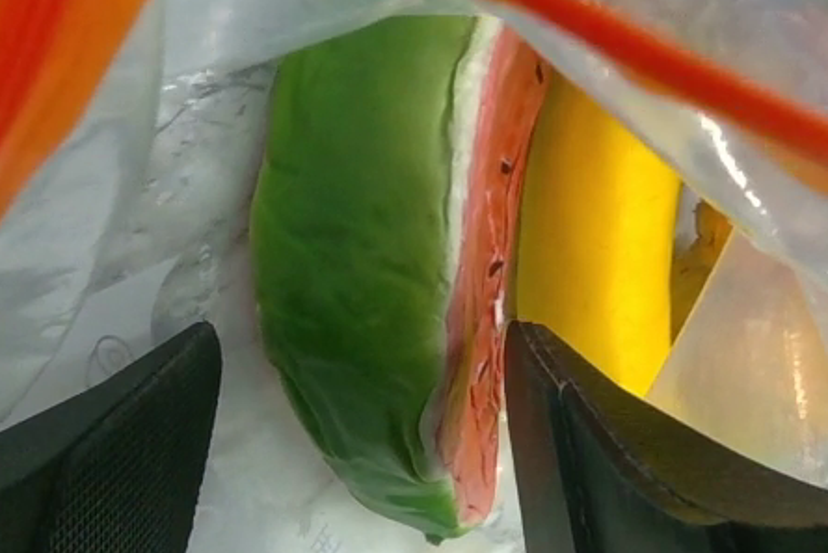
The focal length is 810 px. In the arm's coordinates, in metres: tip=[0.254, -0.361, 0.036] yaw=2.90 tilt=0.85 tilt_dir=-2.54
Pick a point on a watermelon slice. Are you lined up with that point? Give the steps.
Watermelon slice: at (406, 103)
Spot straight below the gripper: (361, 339)
Gap right in the image ≈ 0.003 m
Gap up in the image ≈ 0.044 m
Image right, in the arm's axes = (cos(yaw), sin(yaw)) = (cos(2.90), sin(2.90)) = (-0.971, 0.239)
Image up, in the arm's axes = (-sin(yaw), cos(yaw)) = (-0.239, -0.971)
Move = gap right × image right + gap up × image up = 0.003 × (-0.971, 0.239) + 0.044 × (-0.239, -0.971) = (-0.013, -0.042) m
Goal = tip + move = (0.254, -0.361) + (-0.013, -0.042) = (0.241, -0.403) m
Distance to move = √((-0.013)² + (-0.042)²) = 0.044 m
Lined up (within 0.02 m)? 0.044 ≥ 0.02, so no
